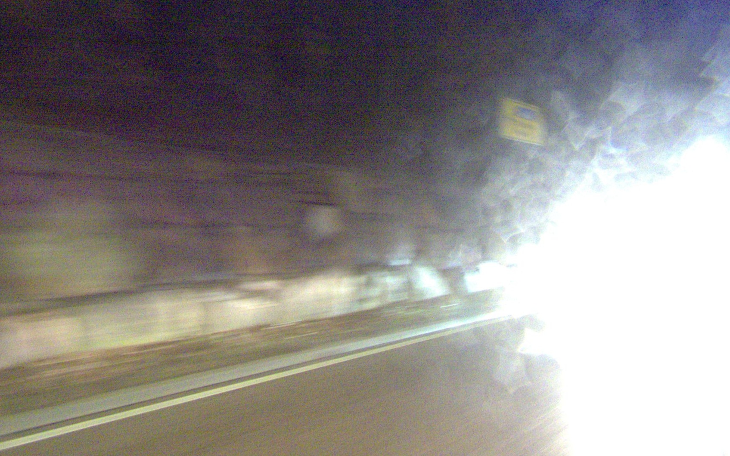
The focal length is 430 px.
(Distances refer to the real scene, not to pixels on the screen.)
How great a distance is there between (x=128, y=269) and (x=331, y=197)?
10.3 feet

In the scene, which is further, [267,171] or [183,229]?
[267,171]

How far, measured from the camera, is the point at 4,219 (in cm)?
416

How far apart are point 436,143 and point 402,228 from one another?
7.58 m

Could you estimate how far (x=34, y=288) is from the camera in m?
4.18

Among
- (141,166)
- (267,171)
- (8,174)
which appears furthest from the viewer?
(267,171)

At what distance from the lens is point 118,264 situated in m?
4.71

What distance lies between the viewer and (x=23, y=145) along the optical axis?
4256 millimetres

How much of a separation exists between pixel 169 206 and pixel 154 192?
9.2 inches

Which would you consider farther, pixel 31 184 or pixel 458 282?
pixel 458 282

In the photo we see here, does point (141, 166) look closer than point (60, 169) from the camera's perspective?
No

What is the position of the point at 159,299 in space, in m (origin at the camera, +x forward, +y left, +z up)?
(4.91, 2.39, -0.80)

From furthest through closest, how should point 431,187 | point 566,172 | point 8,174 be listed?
point 566,172 → point 431,187 → point 8,174

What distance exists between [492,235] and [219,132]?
6636mm

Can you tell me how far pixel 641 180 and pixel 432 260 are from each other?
25701 millimetres

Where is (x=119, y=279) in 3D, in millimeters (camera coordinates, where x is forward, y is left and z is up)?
(4675, 2742, -555)

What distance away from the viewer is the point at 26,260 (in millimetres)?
4138

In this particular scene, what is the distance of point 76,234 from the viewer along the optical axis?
447 cm

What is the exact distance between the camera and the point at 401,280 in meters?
7.76

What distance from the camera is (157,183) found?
508 centimetres

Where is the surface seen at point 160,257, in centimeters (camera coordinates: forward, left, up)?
(504, 245, -34)

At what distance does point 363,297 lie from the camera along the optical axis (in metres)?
7.04

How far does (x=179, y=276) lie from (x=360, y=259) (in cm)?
296
